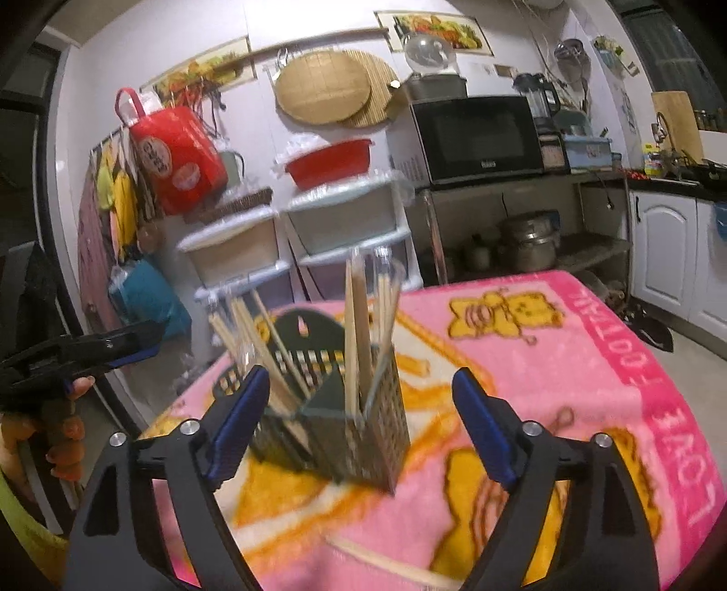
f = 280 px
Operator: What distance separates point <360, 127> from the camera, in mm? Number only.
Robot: 963
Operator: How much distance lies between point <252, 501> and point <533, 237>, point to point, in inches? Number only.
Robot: 40.3
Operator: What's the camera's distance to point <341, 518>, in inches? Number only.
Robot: 7.6
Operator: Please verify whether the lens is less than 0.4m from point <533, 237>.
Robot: No.
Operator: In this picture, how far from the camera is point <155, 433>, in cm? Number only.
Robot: 35.1
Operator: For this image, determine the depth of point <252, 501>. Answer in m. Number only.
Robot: 0.223
